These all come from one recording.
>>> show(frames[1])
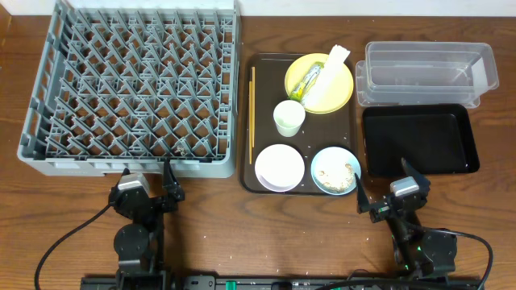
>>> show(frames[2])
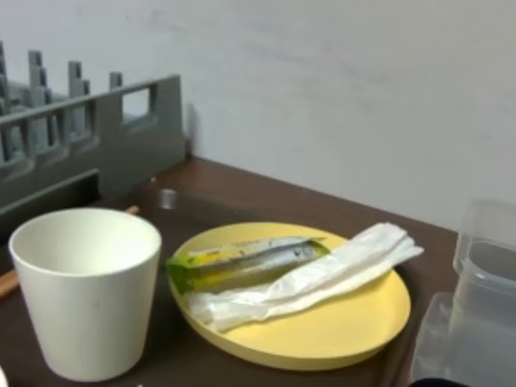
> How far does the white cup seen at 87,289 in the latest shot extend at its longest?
approximately 0.102 metres
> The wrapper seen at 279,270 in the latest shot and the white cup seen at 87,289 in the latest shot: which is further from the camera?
the wrapper
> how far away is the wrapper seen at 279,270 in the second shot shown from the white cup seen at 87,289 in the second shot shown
approximately 0.176 metres
